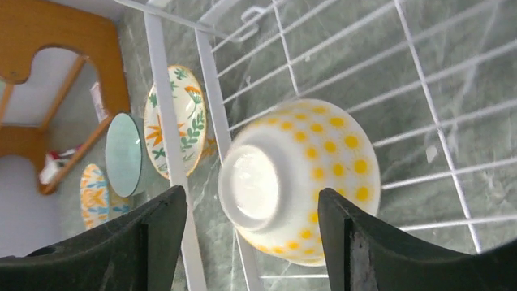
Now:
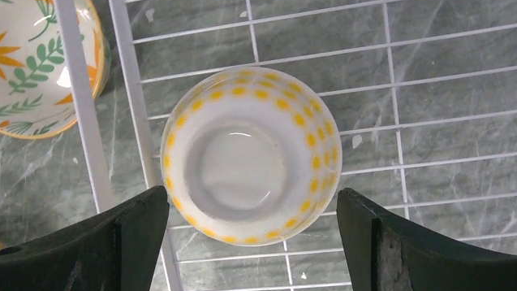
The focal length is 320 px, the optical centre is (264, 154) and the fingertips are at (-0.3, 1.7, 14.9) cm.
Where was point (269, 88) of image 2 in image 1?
[283, 114]
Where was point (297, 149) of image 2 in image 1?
[294, 163]
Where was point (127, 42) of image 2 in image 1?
[217, 104]
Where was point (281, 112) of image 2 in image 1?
[283, 132]
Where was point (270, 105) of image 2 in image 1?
[275, 128]
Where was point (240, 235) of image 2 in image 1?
[266, 244]
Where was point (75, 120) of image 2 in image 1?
[197, 162]
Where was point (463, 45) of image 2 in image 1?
out of view
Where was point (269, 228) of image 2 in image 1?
[285, 239]
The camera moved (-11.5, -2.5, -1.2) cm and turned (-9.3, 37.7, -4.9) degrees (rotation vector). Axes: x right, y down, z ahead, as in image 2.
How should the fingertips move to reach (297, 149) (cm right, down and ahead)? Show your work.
Same point in image 1: (294, 163)
Lens distortion: small
With the camera's turn undone = (294, 163) rotated by (9.3, -37.7, 4.9) degrees = (62, 98)
Shift in x = 62 - 297 = -235 px
Pixels from centre = 62 - 264 = -202 px
Depth = (focal length * move right - pixels from centre * move ahead) / shift = (320 * (-11.5) - (-202) * (-1.2)) / (-235) = (-3680 - 242.4) / (-235) = -3922.4 / (-235) = 16.7 cm
Right of the camera = (x - centre x) * depth / focal length = (297 - 264) * 16.7 / 320 = 1.7 cm
Down from the camera = (y - centre y) * depth / focal length = (149 - 154) * 16.7 / 320 = -0.3 cm
Offset = (right, down, depth) - fingertips = (1.7, -0.3, 16.7) - (-0.3, 1.7, 14.9) = (2.0, -2.0, 1.8) cm
Would closing now pinch that exact spot? no
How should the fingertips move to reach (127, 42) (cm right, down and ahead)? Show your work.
Same point in image 1: (217, 104)
Lens distortion: small
With the camera's turn undone = (217, 104) rotated by (9.3, -37.7, 4.9) degrees = (-69, -6)
Shift in x = -69 - 127 = -196 px
Pixels from centre = -69 - 264 = -333 px
Depth = (focal length * move right - pixels from centre * move ahead) / shift = (320 * (-11.5) - (-333) * (-1.2)) / (-196) = (-3680 - 399.6) / (-196) = -4079.6 / (-196) = 20.8 cm
Right of the camera = (x - centre x) * depth / focal length = (127 - 264) * 20.8 / 320 = -8.9 cm
Down from the camera = (y - centre y) * depth / focal length = (42 - 154) * 20.8 / 320 = -7.3 cm
Offset = (right, down, depth) - fingertips = (-8.9, -7.3, 20.8) - (-0.3, 1.7, 14.9) = (-8.6, -9.0, 5.9) cm
Would closing now pinch that exact spot? no
